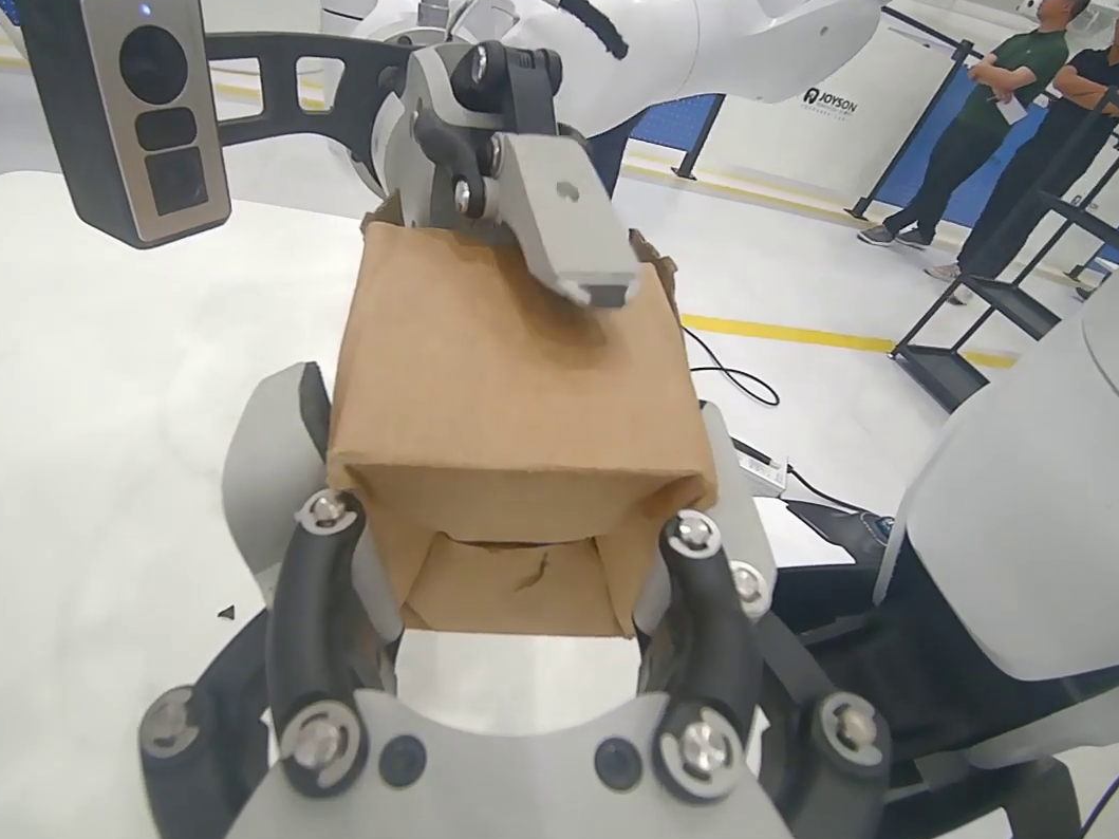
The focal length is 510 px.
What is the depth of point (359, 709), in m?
0.062
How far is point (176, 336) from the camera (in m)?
0.363
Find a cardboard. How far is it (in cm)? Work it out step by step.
Pixel: (518, 442)
Edges: (334, 402), (713, 470)
Apparent span = √((713 - 334)² + (470 - 402)²) = 385 px
True span ≈ 7.4 cm
Distance from the camera = focal length · true span / apparent span = 510 · 7.4 / 385 = 9.8 cm
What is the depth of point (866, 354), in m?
2.032
